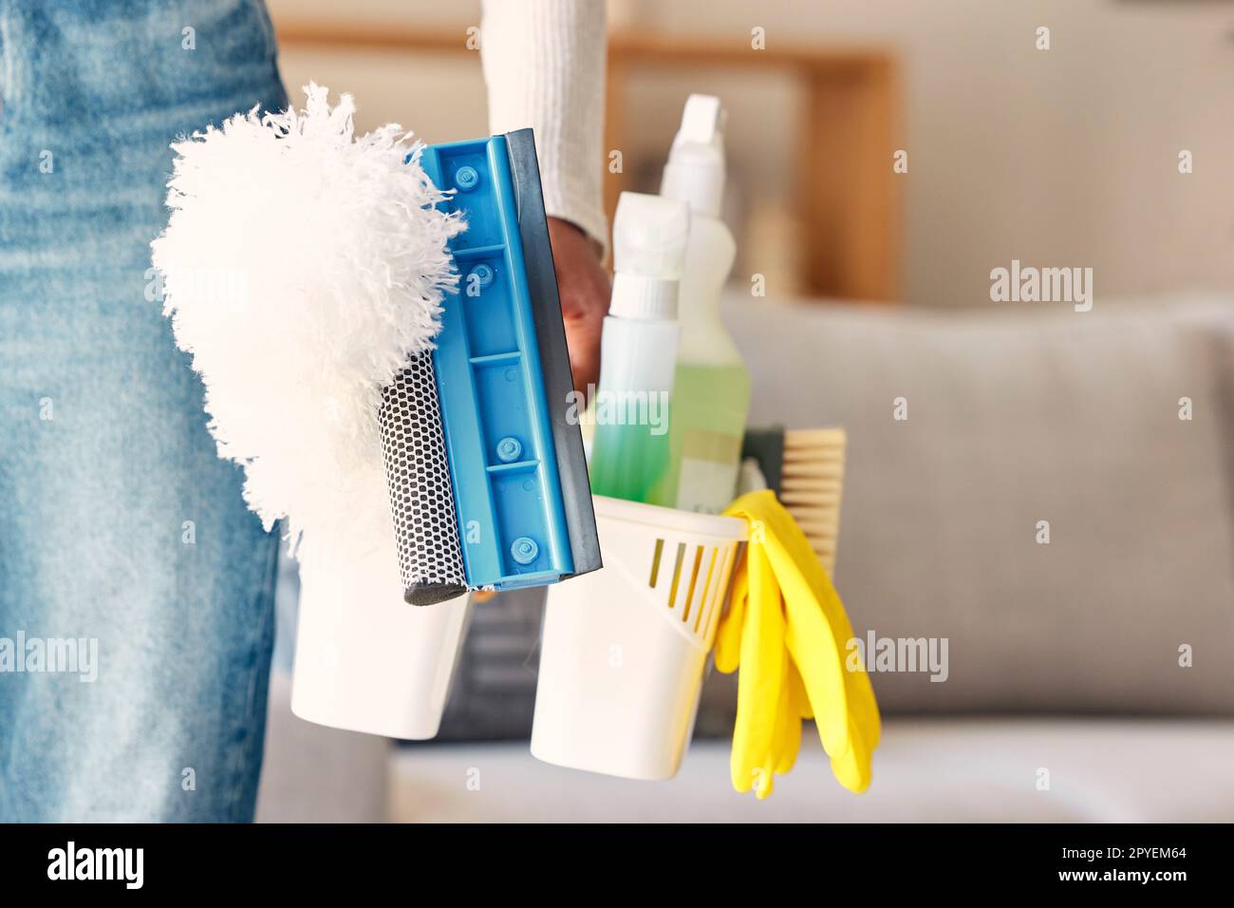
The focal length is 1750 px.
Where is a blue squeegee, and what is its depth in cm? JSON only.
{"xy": [492, 401], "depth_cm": 77.9}
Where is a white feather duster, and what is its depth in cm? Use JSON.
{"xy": [304, 307], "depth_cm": 73.4}
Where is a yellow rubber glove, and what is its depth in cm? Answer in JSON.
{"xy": [790, 656], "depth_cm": 85.5}
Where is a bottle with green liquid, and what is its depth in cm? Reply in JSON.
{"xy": [701, 325], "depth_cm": 89.2}
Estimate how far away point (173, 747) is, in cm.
95.4
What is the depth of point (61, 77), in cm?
89.5
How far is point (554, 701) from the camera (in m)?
0.838
